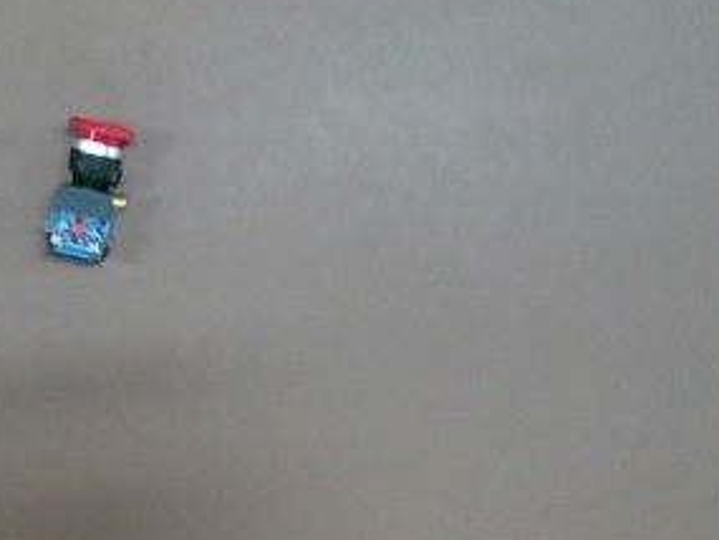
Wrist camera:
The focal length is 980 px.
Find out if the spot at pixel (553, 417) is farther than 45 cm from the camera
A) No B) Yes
B
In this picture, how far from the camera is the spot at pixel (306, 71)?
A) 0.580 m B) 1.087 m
A
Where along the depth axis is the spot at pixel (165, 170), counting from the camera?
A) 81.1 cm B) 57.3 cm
B
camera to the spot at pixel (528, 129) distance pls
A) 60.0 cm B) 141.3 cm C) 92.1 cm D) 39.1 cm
A
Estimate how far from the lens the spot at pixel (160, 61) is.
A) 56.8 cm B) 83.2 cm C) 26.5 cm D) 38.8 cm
A
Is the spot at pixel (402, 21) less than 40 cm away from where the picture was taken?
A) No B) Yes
A
